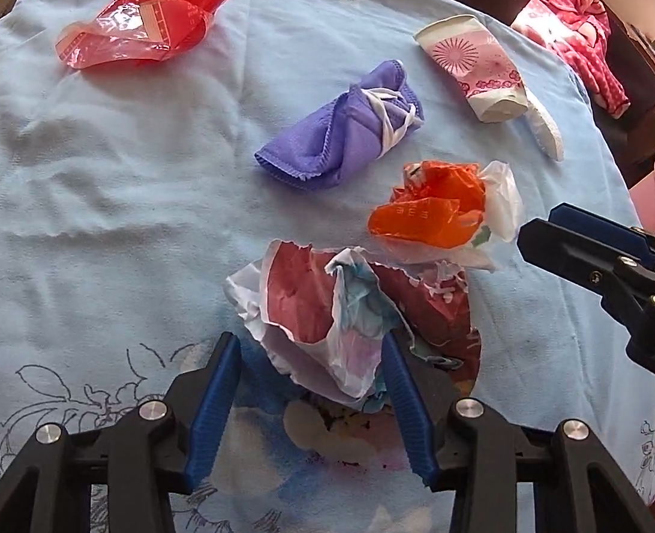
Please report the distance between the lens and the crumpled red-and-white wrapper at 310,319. 11.7 cm
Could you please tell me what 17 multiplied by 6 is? 102
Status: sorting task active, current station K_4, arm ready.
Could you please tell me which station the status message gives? The current station is K_4.
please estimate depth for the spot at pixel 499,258 18.6 cm
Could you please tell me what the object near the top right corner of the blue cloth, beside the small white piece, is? It is a crushed paper cup with a pink and white pattern.
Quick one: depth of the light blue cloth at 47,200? 12.0 cm
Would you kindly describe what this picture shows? Black and blue gripper jaws reach toward a crumpled wrapper on a light blue cloth, with a folded purple cloth, a crushed paper cup and other red and orange wrappers lying nearby.
